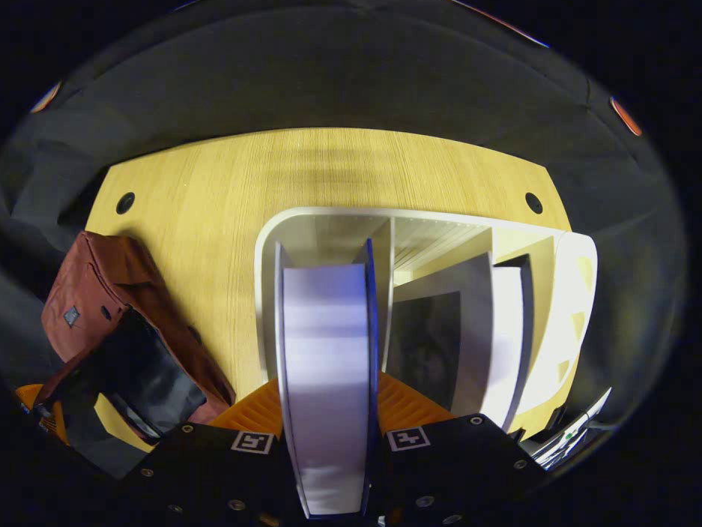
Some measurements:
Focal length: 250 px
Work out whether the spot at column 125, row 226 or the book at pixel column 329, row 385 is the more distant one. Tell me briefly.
the spot at column 125, row 226

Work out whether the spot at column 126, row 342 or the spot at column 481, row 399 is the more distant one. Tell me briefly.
the spot at column 126, row 342

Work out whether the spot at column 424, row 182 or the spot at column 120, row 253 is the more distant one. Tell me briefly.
the spot at column 424, row 182

